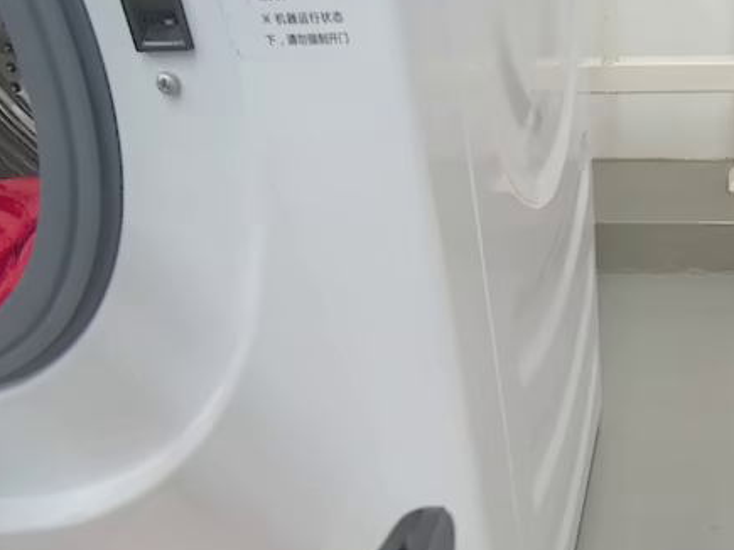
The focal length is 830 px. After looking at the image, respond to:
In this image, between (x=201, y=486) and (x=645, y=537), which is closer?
(x=201, y=486)

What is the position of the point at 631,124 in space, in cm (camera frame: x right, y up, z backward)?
(40.0, 23.7, -129.6)

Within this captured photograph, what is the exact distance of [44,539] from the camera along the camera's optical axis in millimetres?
490

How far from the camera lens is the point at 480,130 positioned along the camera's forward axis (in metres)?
0.385

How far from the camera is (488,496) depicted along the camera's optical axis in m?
0.393

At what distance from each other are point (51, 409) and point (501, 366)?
0.230 m

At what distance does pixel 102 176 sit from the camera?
1.287 ft

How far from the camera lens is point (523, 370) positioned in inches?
18.34

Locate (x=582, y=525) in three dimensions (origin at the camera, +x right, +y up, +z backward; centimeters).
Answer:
(18.6, -22.1, -70.7)

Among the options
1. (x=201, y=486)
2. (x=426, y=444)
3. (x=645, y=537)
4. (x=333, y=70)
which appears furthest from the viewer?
(x=645, y=537)

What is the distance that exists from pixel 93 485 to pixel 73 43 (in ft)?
0.754

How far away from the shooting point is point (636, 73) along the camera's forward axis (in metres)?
1.195

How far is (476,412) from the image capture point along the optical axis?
0.370 meters

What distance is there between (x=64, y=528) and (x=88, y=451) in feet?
0.160

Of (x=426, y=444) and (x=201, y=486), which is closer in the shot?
(x=426, y=444)

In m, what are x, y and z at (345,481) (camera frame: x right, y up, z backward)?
(-0.013, -0.098, -0.402)

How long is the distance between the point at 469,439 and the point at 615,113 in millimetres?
1018

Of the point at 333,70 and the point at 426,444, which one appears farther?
the point at 426,444

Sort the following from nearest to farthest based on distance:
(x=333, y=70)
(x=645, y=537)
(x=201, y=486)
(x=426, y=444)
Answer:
(x=333, y=70) → (x=426, y=444) → (x=201, y=486) → (x=645, y=537)

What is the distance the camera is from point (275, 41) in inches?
12.52

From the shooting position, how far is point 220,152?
36.6 centimetres

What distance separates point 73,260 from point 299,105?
0.146 metres

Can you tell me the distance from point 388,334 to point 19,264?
212 mm
